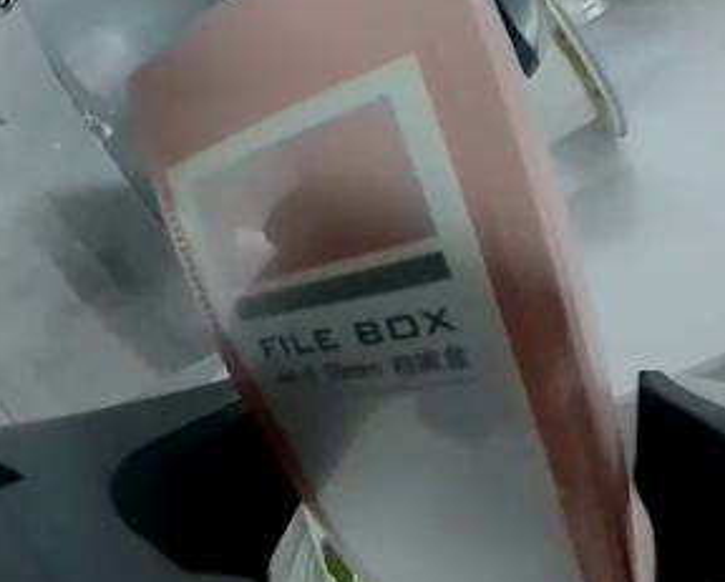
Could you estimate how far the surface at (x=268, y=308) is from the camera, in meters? Approximately 0.071 meters
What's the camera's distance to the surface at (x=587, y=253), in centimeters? Approximately 74.4 centimeters
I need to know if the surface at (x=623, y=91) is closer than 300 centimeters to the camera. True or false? True
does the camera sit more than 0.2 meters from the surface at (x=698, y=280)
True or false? True
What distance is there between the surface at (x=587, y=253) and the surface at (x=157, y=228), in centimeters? Approximately 86.6 centimeters
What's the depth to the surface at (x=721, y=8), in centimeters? Approximately 94.6 centimeters
